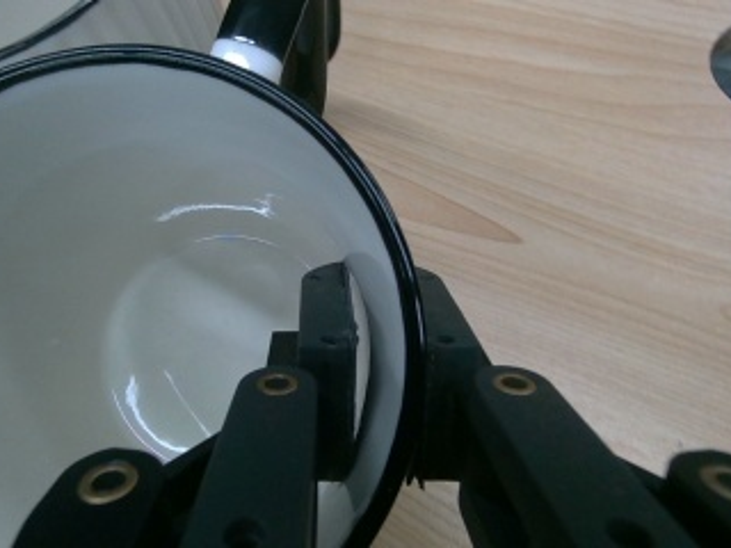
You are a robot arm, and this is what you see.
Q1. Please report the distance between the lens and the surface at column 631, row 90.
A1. That's 19.4 centimeters.

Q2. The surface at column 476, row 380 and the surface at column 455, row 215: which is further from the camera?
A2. the surface at column 455, row 215

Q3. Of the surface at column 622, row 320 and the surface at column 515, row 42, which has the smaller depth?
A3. The surface at column 622, row 320, it seems.

